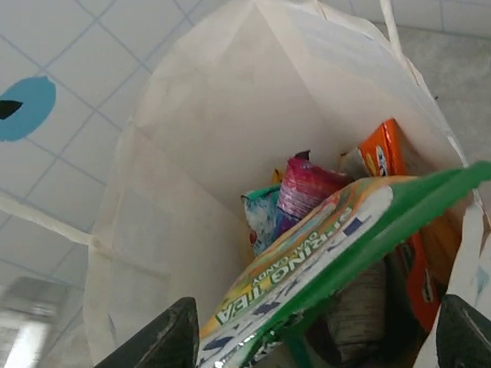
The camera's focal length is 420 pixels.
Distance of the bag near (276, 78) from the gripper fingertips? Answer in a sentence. The straight-line distance between the gripper tips and the bag near (276, 78) is 21.9 centimeters.
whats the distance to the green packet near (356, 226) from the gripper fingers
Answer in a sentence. The distance from the fingertips to the green packet near (356, 226) is 5.3 centimeters.
